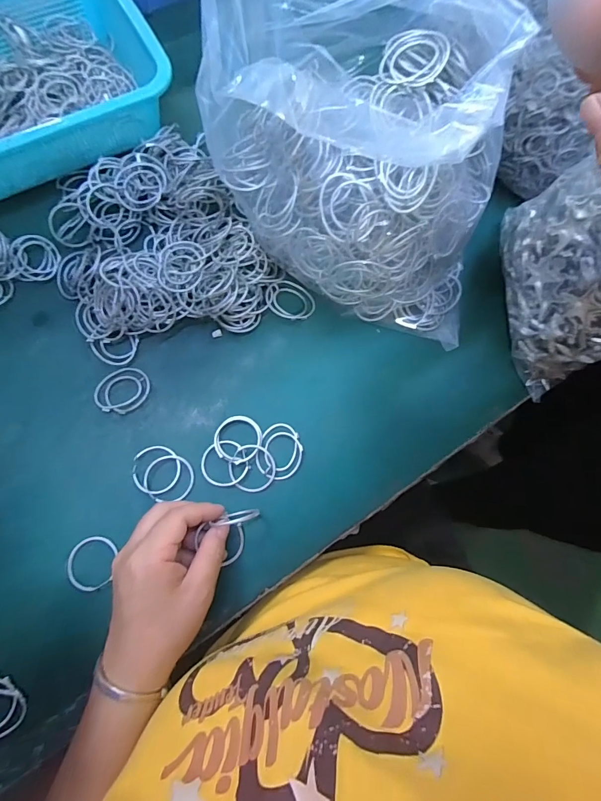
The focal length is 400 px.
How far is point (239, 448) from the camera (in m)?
0.341
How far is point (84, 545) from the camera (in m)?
0.317
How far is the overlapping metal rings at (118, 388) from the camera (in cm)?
35.4
